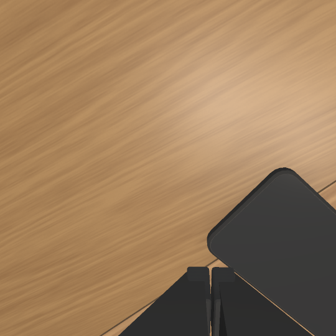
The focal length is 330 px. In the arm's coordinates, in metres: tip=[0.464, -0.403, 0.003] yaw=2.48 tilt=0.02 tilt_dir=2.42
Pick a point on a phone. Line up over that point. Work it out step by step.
Phone: at (312, 260)
Spot straight below the gripper: (200, 195)
Error right in the image ~ 0.068 m
Error up in the image ~ -0.038 m
Image right, in the arm's axes = (cos(yaw), sin(yaw)) = (cos(2.48), sin(2.48)) = (-0.789, 0.614)
Image up, in the arm's axes = (-sin(yaw), cos(yaw)) = (-0.614, -0.789)
Move = error right * image right + error up * image up = 0.068 * (-0.789, 0.614) + (-0.038) * (-0.614, -0.789) = (-0.030, 0.072) m
New position = tip + move = (0.464, -0.403) + (-0.030, 0.072) = (0.434, -0.331) m
Length of the move = sqrt((-0.030)**2 + 0.072**2) = 0.078 m
Already lined up (within 0.02 m)? 0.078 >= 0.02, so no
